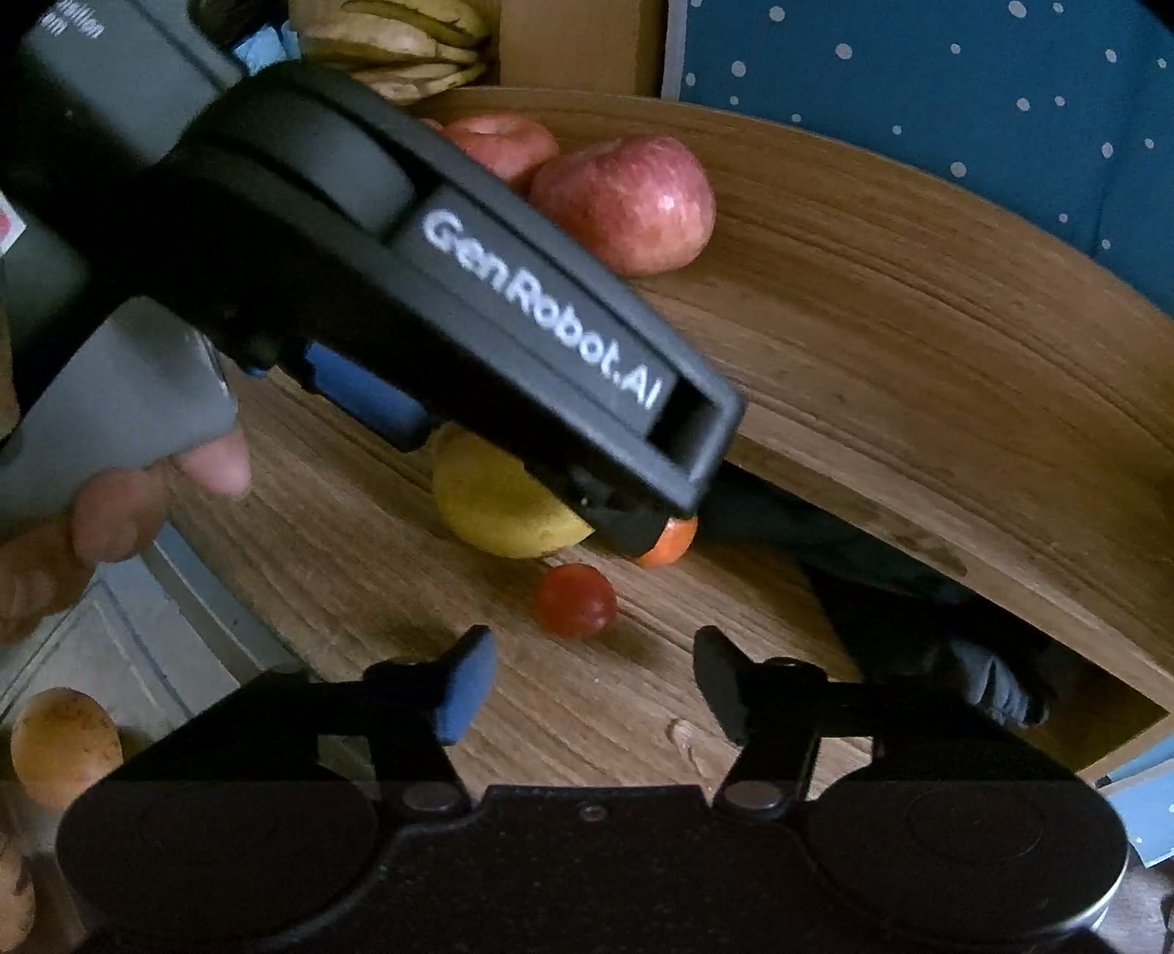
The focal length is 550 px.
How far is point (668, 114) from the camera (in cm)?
18.6
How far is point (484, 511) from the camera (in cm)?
16.6
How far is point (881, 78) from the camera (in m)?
0.14
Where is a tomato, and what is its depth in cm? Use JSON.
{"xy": [577, 604], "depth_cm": 16.3}
